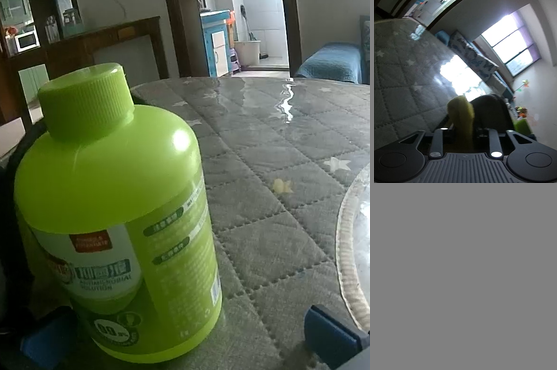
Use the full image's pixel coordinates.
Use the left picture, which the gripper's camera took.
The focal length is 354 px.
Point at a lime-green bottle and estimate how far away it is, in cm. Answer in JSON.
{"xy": [119, 218], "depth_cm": 10.6}
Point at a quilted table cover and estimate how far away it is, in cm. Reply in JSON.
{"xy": [285, 161], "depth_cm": 30.5}
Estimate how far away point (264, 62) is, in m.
3.675
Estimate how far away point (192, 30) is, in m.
2.171
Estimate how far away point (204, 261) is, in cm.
14.1
